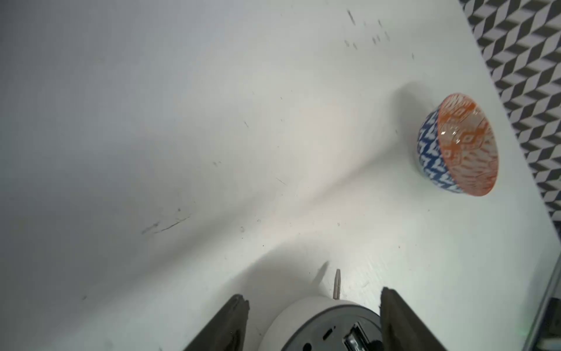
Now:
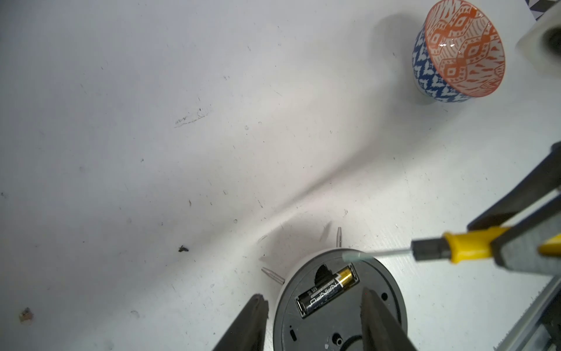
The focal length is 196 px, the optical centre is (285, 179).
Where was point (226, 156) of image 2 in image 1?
[223, 277]
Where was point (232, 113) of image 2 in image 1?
[231, 217]
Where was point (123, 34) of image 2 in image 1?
[79, 110]
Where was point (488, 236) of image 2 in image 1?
moved
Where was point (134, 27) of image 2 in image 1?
[97, 99]
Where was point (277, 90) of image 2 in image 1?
[284, 183]
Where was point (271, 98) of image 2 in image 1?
[278, 193]
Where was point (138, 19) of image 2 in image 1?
[103, 89]
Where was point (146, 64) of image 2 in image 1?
[113, 154]
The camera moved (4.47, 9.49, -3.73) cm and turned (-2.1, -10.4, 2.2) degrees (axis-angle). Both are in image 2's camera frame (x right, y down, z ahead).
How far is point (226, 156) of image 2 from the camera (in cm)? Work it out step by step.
Match in image 1: (223, 277)
Lens distortion: small, but non-square pixels can throw off triangulation
Depth ≈ 21.1 cm
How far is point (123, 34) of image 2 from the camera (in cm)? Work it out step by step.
Match in image 1: (79, 110)
Lens distortion: small, but non-square pixels can throw off triangulation
Depth ≈ 20.8 cm
